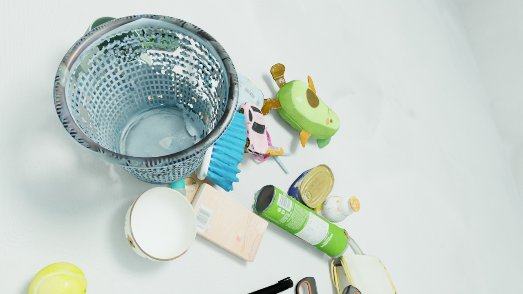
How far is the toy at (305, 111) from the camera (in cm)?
94.8
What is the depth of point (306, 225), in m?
0.773
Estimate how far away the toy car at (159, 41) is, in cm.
75.0
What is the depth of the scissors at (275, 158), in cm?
87.2
